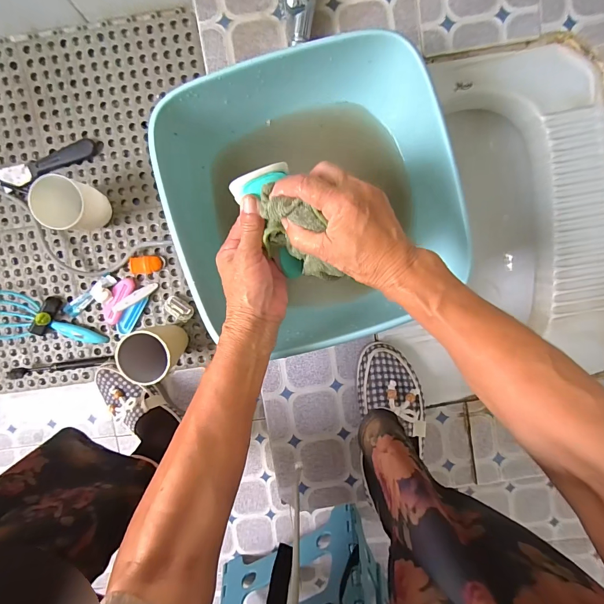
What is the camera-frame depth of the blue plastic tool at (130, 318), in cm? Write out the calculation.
Opposite edges: (142, 298), (123, 335)
Real size across the line of sight: about 7.3 cm
Apparent size = sqrt((142 - 123)^2 + (335 - 298)^2) = 42 px
Focal length: about 340 px
Distance from the camera = focal length * real size / apparent size = 340 * 7.3 / 42 = 59.1 cm
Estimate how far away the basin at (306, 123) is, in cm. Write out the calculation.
Opposite edges: (271, 53), (356, 340)
Real size across the line of sight: about 37.1 cm
Apparent size = sqrt((356 - 271)^2 + (340 - 53)^2) = 299 px
Distance from the camera = focal length * real size / apparent size = 340 * 37.1 / 299 = 42.2 cm
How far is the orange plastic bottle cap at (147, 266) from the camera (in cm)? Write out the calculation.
Opposite edges: (128, 266), (163, 264)
Real size across the line of sight: about 6.1 cm
Apparent size = sqrt((163 - 128)^2 + (266 - 264)^2) = 35 px
Distance from the camera = focal length * real size / apparent size = 340 * 6.1 / 35 = 59.3 cm
